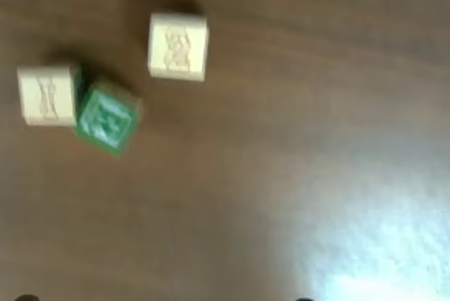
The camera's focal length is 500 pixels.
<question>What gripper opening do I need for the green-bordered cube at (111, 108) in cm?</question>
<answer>roughly 3.4 cm</answer>
